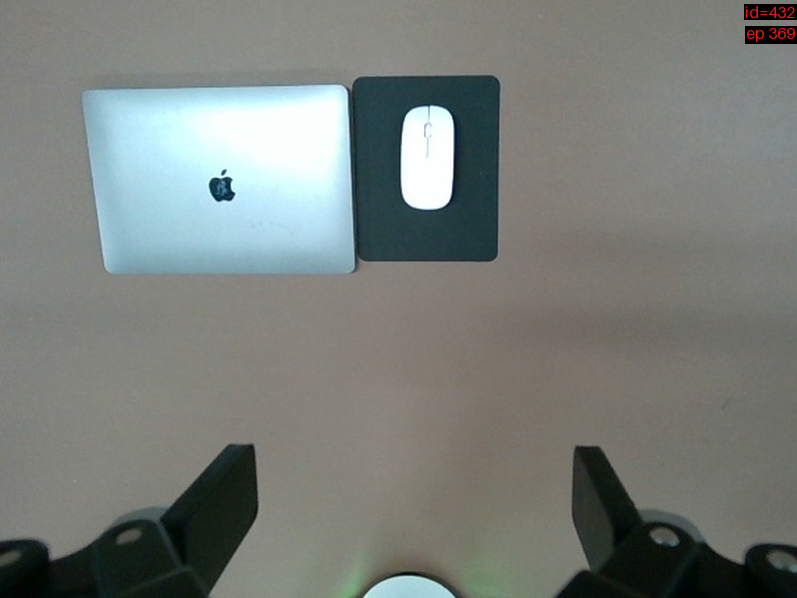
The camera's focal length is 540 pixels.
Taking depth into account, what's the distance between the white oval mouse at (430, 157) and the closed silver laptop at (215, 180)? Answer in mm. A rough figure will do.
About 250 millimetres

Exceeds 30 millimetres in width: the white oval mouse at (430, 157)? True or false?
True

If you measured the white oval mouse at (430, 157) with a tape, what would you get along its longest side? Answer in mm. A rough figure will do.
About 114 millimetres

